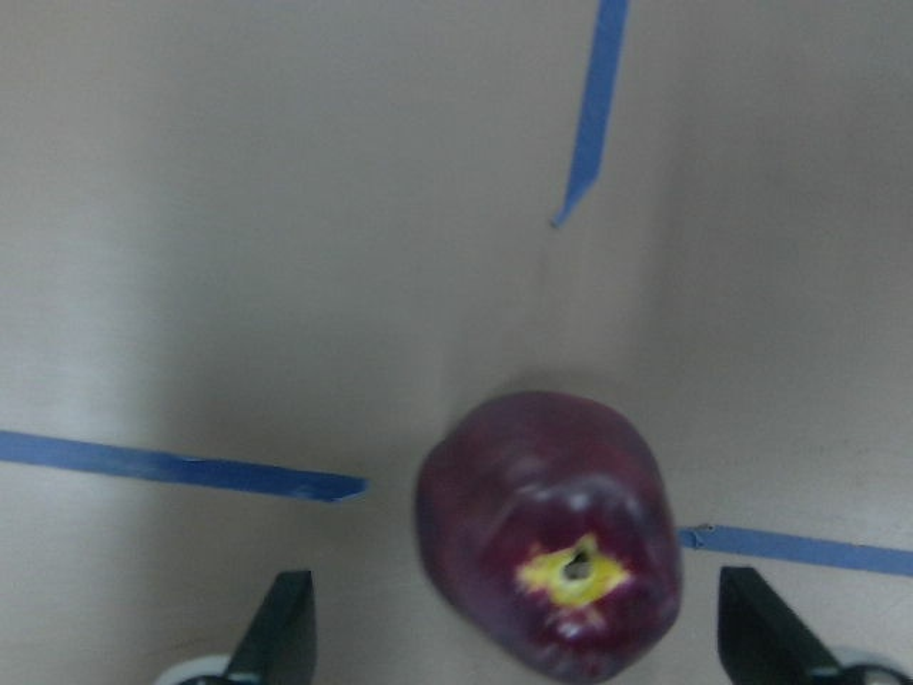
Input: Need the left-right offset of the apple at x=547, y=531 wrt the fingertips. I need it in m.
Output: right 0.010
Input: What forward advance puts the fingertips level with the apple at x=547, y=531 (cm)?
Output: 1.4
